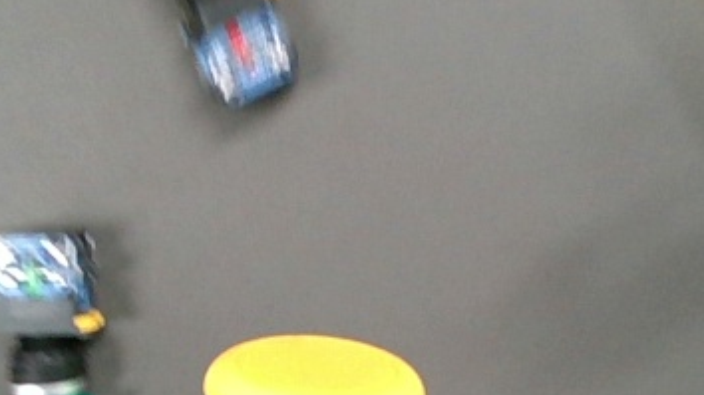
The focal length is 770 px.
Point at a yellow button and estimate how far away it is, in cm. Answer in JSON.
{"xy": [313, 392], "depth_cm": 12.7}
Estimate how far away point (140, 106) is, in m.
0.312
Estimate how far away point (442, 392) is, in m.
0.345
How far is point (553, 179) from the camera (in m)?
0.329
